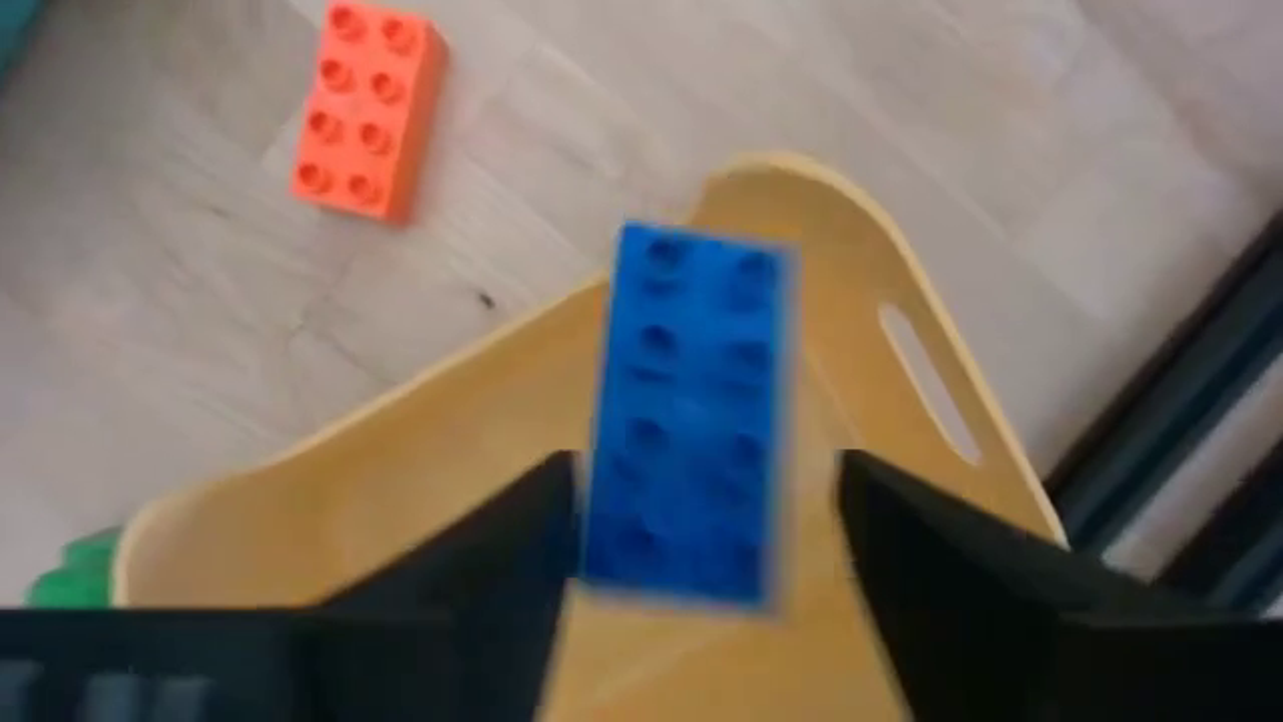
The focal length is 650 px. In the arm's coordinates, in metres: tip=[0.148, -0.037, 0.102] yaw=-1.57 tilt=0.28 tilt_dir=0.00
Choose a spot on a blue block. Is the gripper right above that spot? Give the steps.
Blue block: pixel (692, 410)
Going straight down, the gripper lands at: (708, 475)
Gap right in the image ≈ -0.003 m
Gap up in the image ≈ 0.012 m
Image right, in the arm's axes = (cos(yaw), sin(yaw)) = (cos(-1.57), sin(-1.57)) = (0.001, -1.000)
Image up, in the arm's axes = (-sin(yaw), cos(yaw)) = (1.000, 0.001)
Move = gap right × image right + gap up × image up = -0.003 × (0.001, -1.000) + 0.012 × (1.000, 0.001) = (0.012, 0.003) m
Goal = tip + move = (0.148, -0.037) + (0.012, 0.003) = (0.160, -0.034) m
Distance to move = √(0.012² + 0.003²) = 0.012 m
Lined up (within 0.02 m)? 0.012 < 0.02, so yes
